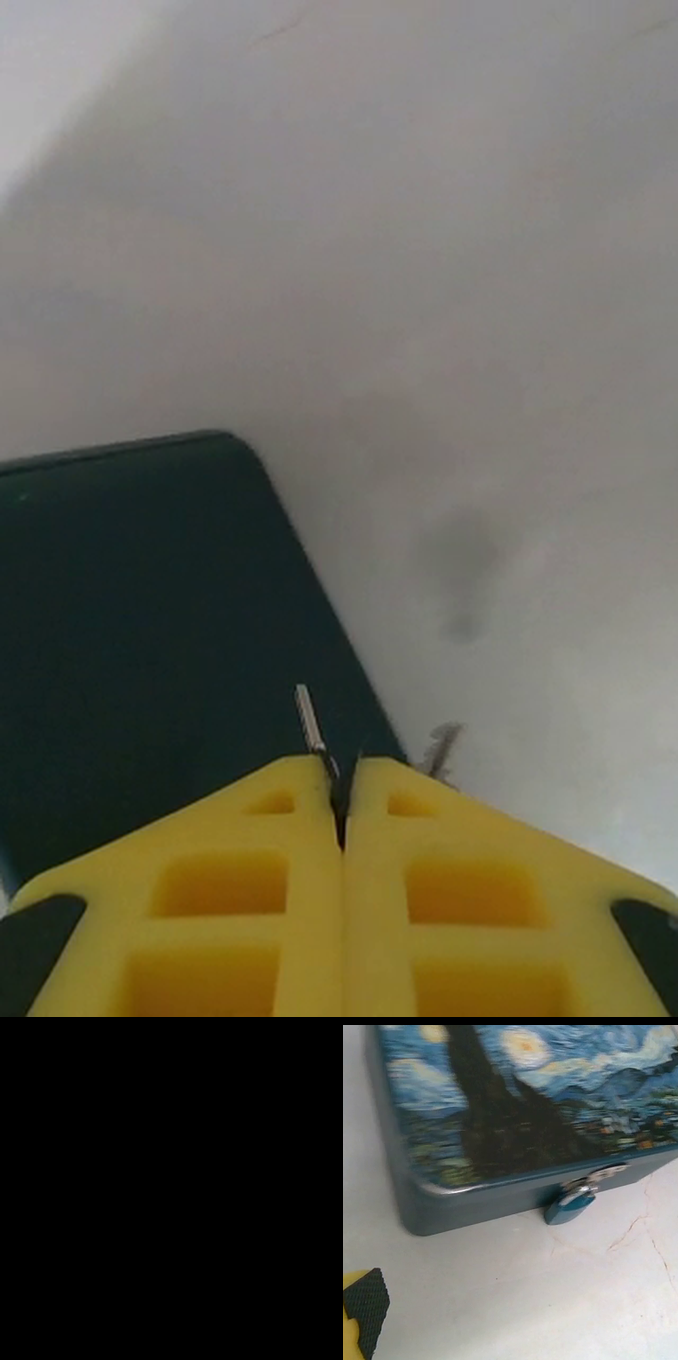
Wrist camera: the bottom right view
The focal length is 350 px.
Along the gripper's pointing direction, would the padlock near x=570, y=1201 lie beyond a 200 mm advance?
no
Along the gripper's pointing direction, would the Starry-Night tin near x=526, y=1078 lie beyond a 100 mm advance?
no
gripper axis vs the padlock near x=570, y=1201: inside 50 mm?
yes
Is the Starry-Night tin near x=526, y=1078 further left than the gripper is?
yes
